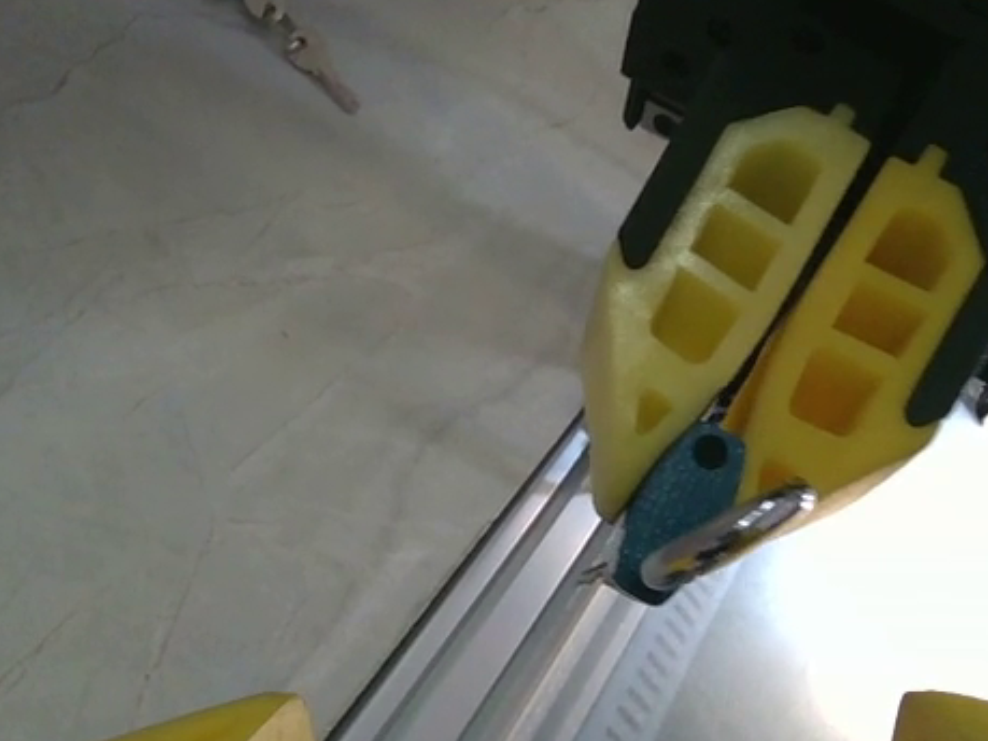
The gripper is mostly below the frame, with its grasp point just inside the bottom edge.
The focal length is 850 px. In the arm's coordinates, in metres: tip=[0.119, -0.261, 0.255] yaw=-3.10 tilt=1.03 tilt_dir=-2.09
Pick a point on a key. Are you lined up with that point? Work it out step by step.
Key: at (306, 61)
Where the gripper would land, going straight down: (88, 739)
Error right in the picture ≈ 0.033 m
Error up in the picture ≈ 0.279 m
Picture right, in the arm's axes = (cos(yaw), sin(yaw)) = (cos(-3.10), sin(-3.10)) = (-0.999, -0.042)
Picture up, in the arm's axes = (-sin(yaw), cos(yaw)) = (0.042, -0.999)
Move = error right * picture right + error up * picture up = 0.033 * (-0.999, -0.042) + 0.279 * (0.042, -0.999) = (-0.021, -0.280) m
Goal = tip + move = (0.119, -0.261) + (-0.021, -0.280) = (0.098, -0.541) m
Length of the move = sqrt((-0.021)^2 + (-0.280)^2) = 0.281 m
Lined up (within 0.02 m)? 0.281 >= 0.02, so no
